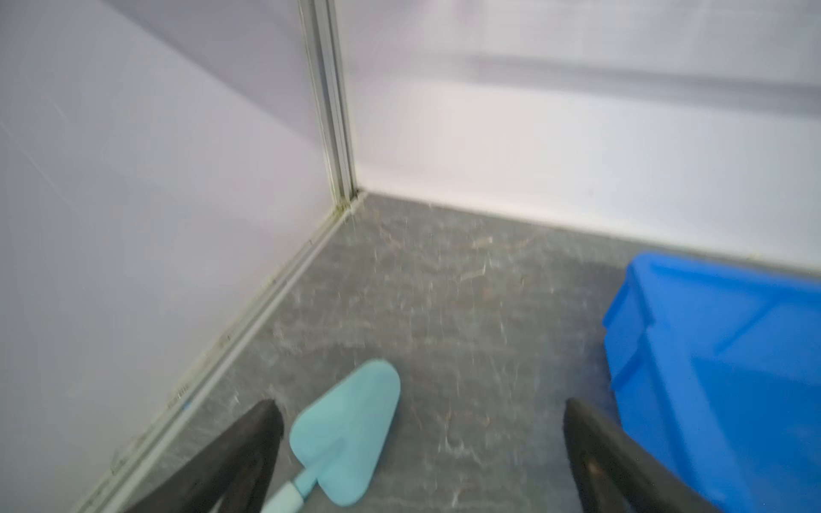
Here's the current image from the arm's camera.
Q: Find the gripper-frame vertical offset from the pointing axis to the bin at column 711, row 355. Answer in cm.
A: Go 11.5 cm down.
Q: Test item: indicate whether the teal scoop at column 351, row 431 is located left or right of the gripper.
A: For the teal scoop at column 351, row 431, it's left.
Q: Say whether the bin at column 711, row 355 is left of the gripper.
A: no
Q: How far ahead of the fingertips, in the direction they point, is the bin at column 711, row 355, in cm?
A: Looks like 13.7 cm.
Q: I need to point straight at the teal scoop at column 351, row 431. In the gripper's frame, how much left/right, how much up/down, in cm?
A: Move 4.9 cm left and 13.1 cm down.
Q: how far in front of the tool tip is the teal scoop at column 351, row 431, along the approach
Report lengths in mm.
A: Still 83 mm.
